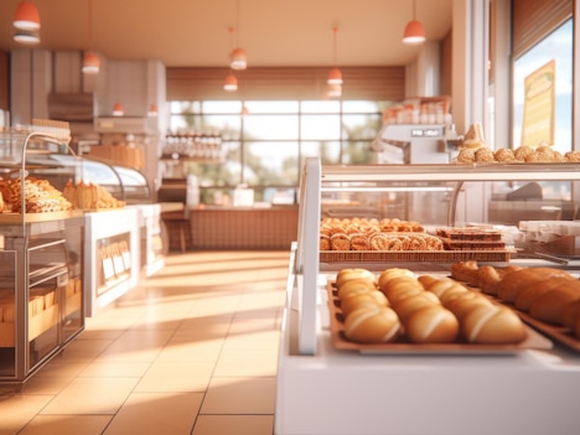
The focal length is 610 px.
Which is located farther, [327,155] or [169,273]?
[327,155]

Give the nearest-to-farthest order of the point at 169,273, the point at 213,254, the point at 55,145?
the point at 55,145, the point at 169,273, the point at 213,254

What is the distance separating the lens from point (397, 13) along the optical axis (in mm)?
8369

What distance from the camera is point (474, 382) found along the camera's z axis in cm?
123

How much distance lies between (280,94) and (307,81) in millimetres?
571

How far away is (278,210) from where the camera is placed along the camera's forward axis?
35.9 ft

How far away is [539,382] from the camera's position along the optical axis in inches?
48.1

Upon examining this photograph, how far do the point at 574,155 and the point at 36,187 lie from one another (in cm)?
282

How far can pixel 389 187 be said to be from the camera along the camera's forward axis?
4.02 metres

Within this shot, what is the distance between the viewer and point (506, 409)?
4.05 feet

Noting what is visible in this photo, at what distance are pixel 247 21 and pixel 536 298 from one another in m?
7.78

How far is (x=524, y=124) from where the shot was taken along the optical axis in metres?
6.46

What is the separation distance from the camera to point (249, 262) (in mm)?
9036

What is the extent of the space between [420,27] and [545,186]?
2001 millimetres

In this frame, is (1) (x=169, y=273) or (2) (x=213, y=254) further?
(2) (x=213, y=254)

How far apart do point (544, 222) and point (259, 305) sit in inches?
128

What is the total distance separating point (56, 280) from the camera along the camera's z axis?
11.6 feet

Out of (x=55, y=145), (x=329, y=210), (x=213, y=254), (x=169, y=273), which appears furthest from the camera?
(x=213, y=254)

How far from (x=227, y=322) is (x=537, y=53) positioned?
4042mm

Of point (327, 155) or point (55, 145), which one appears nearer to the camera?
point (55, 145)

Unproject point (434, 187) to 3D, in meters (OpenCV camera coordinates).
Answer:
(0.99, -0.20, 4.28)

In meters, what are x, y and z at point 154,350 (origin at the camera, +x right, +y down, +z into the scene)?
(-0.87, 0.85, 3.91)

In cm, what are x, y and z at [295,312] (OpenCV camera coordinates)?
(1, 26, 167)
